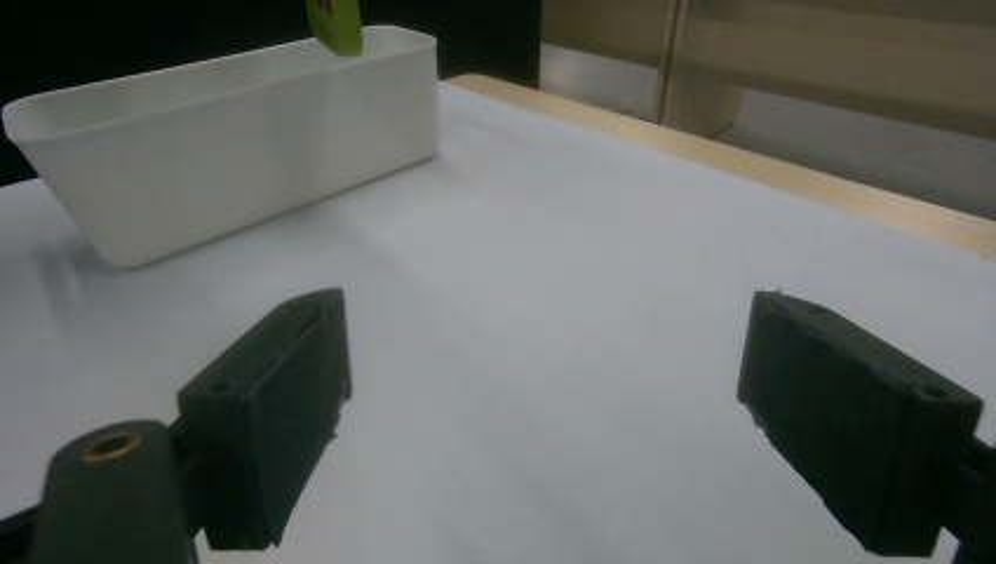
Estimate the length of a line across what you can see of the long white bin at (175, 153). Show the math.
Physical span ≈ 25.6 cm
Edges: (51, 187), (435, 109)
Apparent span = √((435 - 51)² + (187 - 109)²) = 392 px
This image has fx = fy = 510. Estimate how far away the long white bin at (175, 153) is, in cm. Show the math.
Distance from the camera = focal length × physical span / apparent span = 510 × 25.6 / 392 = 33.3 cm
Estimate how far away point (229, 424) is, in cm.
6.1
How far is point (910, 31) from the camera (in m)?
1.21
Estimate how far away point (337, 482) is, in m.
0.21
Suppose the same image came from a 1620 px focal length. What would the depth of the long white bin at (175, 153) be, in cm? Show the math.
Distance from the camera = focal length × physical span / apparent span = 1620 × 25.6 / 392 = 105.8 cm
